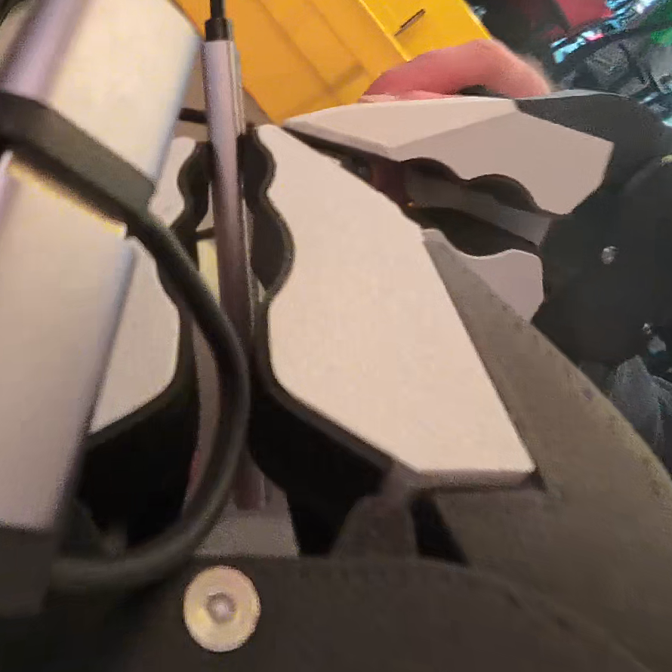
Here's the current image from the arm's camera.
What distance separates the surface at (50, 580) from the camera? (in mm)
52 mm.

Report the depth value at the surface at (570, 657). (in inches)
2.3 in.

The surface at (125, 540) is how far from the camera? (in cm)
9.7 cm.

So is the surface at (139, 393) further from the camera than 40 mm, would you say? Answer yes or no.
Yes.

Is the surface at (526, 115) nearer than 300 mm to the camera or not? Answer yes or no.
Yes.

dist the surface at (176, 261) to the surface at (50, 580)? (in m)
0.029 m.

